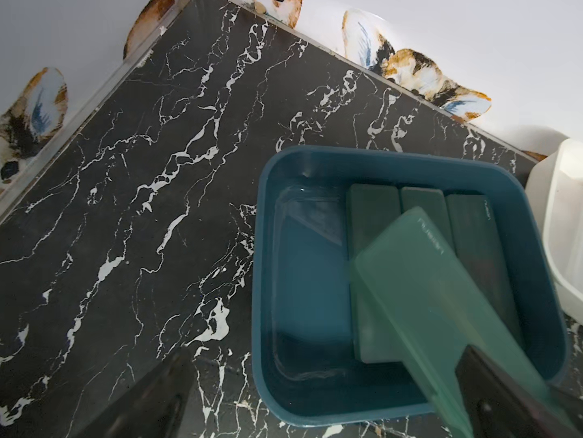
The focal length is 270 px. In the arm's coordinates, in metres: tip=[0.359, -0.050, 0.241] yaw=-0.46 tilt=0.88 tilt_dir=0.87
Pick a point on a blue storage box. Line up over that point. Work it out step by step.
Blue storage box: at (319, 387)
Spot straight below the gripper: (272, 333)
Offset right in the picture ≈ 0.053 m
Offset up in the picture ≈ -0.050 m
Picture right, in the arm's axes = (cos(yaw), sin(yaw)) = (cos(-0.46), sin(-0.46)) = (0.896, -0.444)
Picture up, in the arm's axes = (-sin(yaw), cos(yaw)) = (0.444, 0.896)
Move = offset right * picture right + offset up * picture up = 0.053 * (0.896, -0.444) + (-0.050) * (0.444, 0.896) = (0.025, -0.068) m
Goal = tip + move = (0.359, -0.050) + (0.025, -0.068) = (0.384, -0.118) m
Distance to move = sqrt(0.025^2 + (-0.068)^2) = 0.072 m
Lined up before the move (within 0.02 m)? 0.072 >= 0.02, so no
